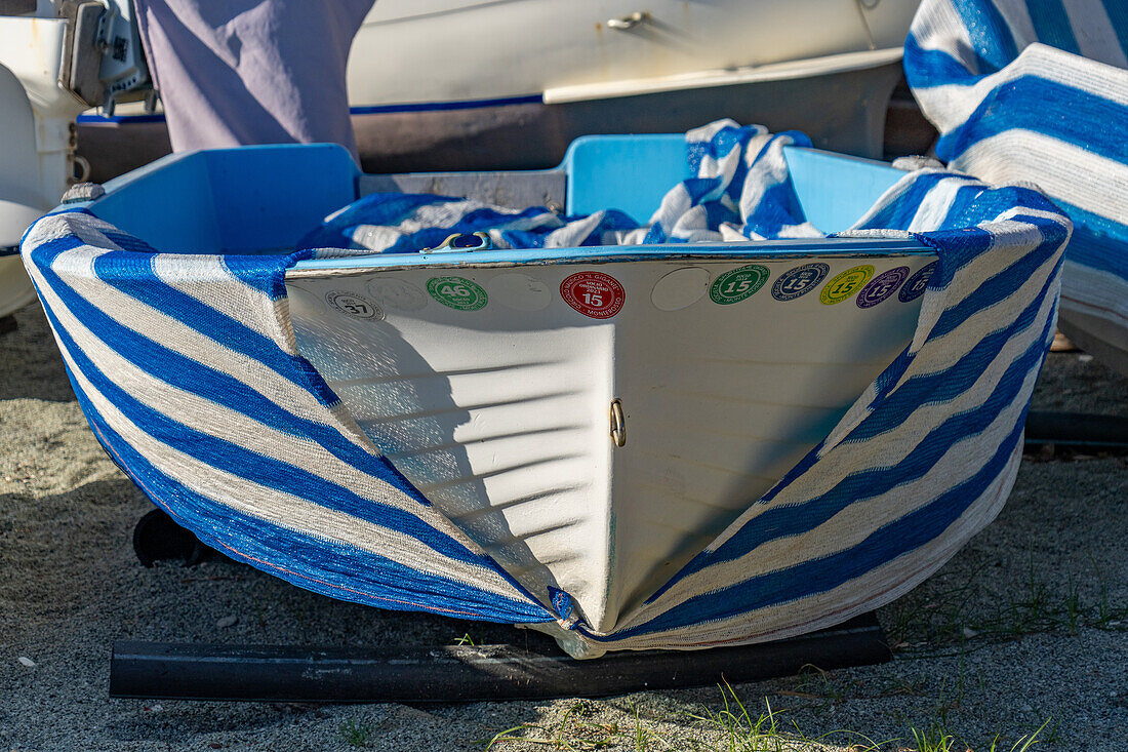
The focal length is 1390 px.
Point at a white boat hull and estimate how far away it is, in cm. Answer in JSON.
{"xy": [563, 384], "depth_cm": 176.0}
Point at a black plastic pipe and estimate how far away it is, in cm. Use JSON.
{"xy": [465, 670], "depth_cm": 206.7}
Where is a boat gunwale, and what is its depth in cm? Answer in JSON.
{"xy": [619, 256], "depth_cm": 162.9}
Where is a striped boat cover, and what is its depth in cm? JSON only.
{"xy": [394, 547], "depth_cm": 196.3}
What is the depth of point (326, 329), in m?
1.767
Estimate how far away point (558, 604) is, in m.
1.958
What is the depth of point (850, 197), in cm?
278.2
